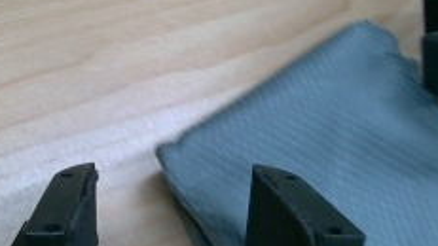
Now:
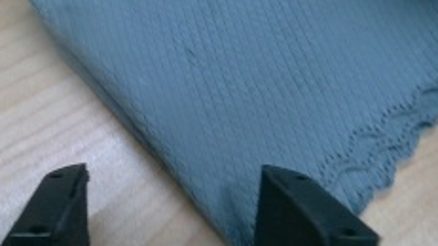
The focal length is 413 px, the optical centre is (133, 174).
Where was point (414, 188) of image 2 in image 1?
out of view
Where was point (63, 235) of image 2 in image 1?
on the gripper
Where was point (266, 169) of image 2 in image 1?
on the gripper
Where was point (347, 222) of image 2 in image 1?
on the gripper
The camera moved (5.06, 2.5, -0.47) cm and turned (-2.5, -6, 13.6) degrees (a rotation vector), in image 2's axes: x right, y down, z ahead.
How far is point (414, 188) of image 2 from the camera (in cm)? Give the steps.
Match in image 1: out of view, so can't triangulate
Estimated depth ~ 11.8 cm
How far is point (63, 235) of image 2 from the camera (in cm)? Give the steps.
Match in image 1: it moves with the camera, so can't triangulate
Estimated depth ~ 7.3 cm
